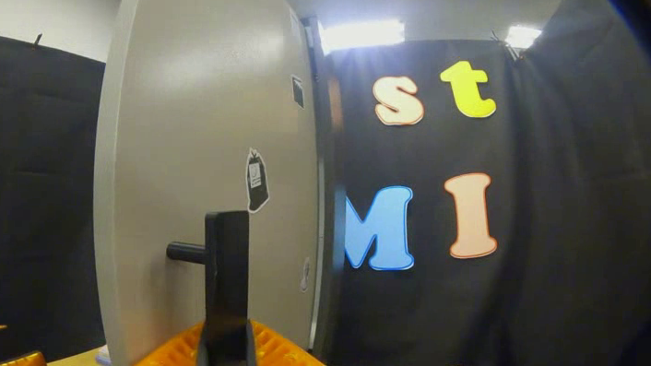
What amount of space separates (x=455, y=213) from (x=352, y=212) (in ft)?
1.13

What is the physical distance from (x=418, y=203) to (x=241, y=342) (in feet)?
2.83

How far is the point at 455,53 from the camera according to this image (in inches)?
39.60

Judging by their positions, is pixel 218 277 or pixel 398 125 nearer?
pixel 218 277

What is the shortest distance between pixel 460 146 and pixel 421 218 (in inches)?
11.91

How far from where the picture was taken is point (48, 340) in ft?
2.10

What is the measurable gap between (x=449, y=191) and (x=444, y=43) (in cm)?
68.5

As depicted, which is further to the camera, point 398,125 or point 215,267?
point 398,125

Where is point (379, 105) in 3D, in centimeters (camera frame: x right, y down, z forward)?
(21.0, -30.9, 102.4)

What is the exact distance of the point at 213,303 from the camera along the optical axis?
10.1 centimetres

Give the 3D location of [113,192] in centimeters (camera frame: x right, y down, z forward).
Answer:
(-7.5, 0.4, 8.5)

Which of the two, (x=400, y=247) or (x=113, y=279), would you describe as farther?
(x=400, y=247)

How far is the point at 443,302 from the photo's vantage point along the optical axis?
819 mm

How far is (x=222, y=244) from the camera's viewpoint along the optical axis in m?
0.11

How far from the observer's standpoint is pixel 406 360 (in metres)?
0.81

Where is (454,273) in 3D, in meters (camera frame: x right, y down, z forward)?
(0.430, 0.304, 0.831)

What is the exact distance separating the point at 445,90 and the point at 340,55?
450 mm

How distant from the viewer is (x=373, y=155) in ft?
3.21

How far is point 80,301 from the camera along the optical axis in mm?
866

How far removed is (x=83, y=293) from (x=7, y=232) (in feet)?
1.58

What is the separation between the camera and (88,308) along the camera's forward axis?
0.88m
